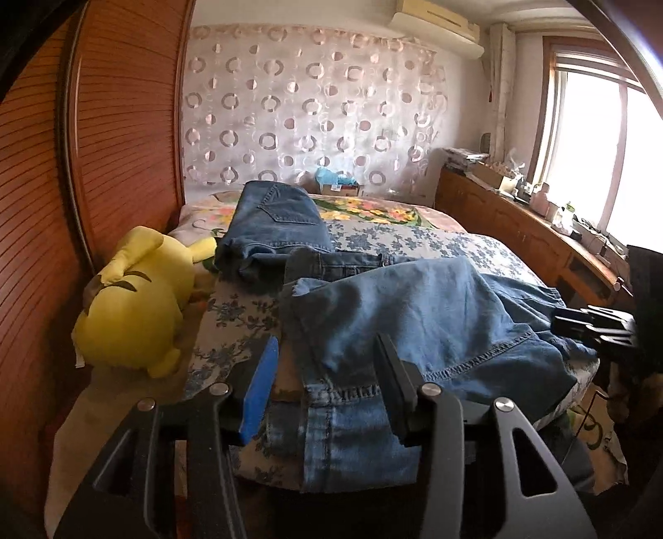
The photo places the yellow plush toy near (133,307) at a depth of 1 ft.
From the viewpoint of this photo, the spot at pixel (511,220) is 5 ft away.
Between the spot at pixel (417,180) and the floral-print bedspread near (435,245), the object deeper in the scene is the spot at pixel (417,180).
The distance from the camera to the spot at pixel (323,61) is 5 ft.
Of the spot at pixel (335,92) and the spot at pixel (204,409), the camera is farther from the spot at pixel (335,92).
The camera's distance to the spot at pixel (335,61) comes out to 5 ft.
